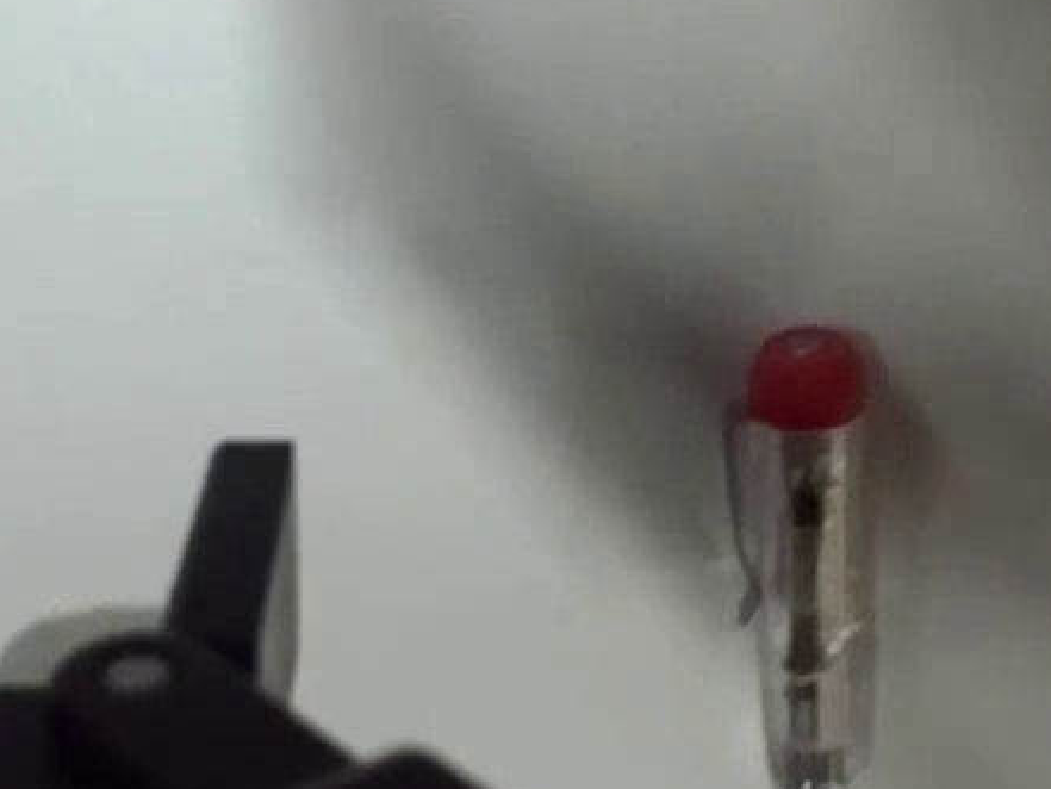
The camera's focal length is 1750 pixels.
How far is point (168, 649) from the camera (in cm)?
11.8
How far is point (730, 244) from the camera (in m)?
0.238
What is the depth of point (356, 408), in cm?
25.0
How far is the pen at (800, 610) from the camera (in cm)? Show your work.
True span: about 1.9 cm
Opposite edges: (740, 610), (874, 611)
Span in pixels = sqrt((874 - 740)^2 + (611 - 610)^2) = 134 px
Distance from the camera = focal length * true span / span in pixels = 1750 * 1.9 / 134 = 24.8 cm
